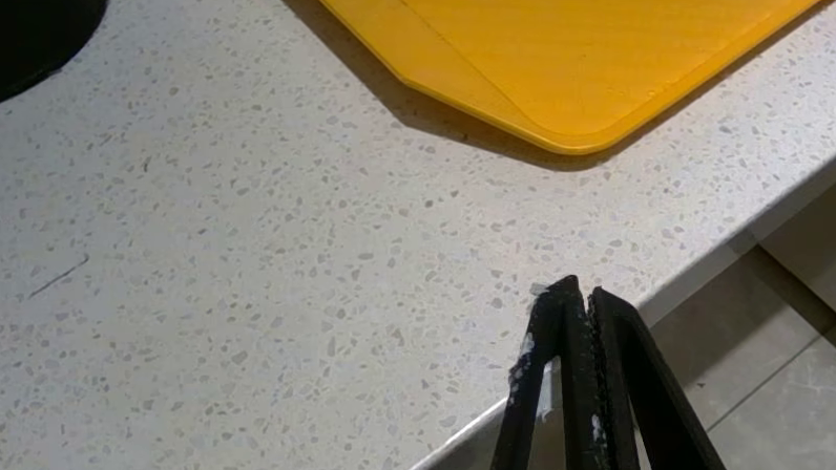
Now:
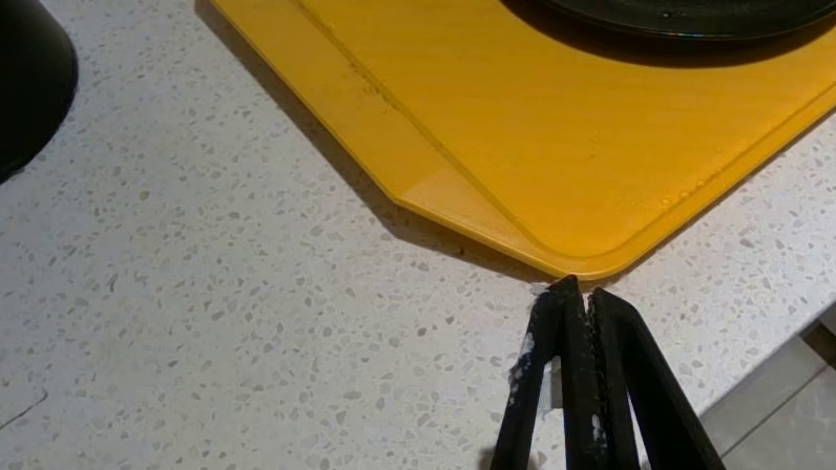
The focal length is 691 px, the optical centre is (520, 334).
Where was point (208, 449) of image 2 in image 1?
[235, 301]
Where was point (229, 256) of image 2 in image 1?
[252, 142]
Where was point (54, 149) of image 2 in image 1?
[89, 52]
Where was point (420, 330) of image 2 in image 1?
[427, 202]
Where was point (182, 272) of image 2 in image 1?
[209, 155]
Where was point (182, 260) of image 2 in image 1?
[209, 145]
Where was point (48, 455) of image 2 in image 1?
[91, 308]
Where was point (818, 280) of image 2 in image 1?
[790, 160]
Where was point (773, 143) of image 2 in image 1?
[750, 40]
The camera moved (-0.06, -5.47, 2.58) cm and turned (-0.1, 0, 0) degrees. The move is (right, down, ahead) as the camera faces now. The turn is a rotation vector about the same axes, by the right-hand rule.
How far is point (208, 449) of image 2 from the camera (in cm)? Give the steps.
Match in image 1: (235, 301)
Lens distortion: small
With the camera's turn undone = (235, 301) rotated by (0.1, 0, 0) degrees = (235, 300)
Disparity in y = 300 − 449 = -149 px
Pixels from centre = 300 − 334 = -34 px
Depth = (focal length × move down − pixels from centre × move ahead) / disparity = (691 × (-5.47) − (-34) × 2.58) / (-149) = (-3779.77 − (-87.72)) / (-149) = -3692.05 / (-149) = 24.8 cm
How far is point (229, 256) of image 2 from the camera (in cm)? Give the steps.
Match in image 1: (252, 142)
Lens distortion: small
With the camera's turn undone = (252, 142) rotated by (0.1, 0, 0) degrees = (252, 141)
Disparity in y = 141 − 256 = -115 px
Pixels from centre = 141 − 334 = -193 px
Depth = (focal length × move down − pixels from centre × move ahead) / disparity = (691 × (-5.47) − (-193) × 2.58) / (-115) = (-3779.77 − (-497.94)) / (-115) = -3281.83 / (-115) = 28.5 cm
